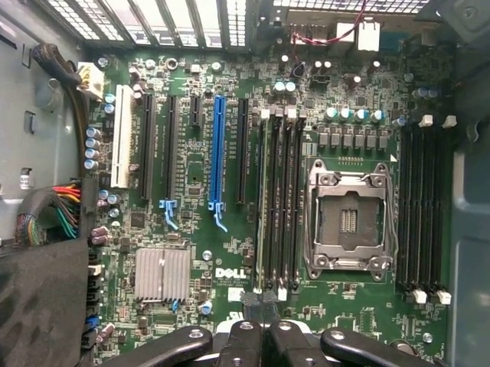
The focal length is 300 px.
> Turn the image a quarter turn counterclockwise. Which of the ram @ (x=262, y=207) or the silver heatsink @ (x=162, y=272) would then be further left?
The ram.
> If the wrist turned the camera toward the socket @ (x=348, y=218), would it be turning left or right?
Right.
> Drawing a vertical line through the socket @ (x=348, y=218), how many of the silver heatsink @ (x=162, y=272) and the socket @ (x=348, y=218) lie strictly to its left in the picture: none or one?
One.
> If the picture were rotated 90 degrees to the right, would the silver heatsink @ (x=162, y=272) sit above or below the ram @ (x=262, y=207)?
Above.
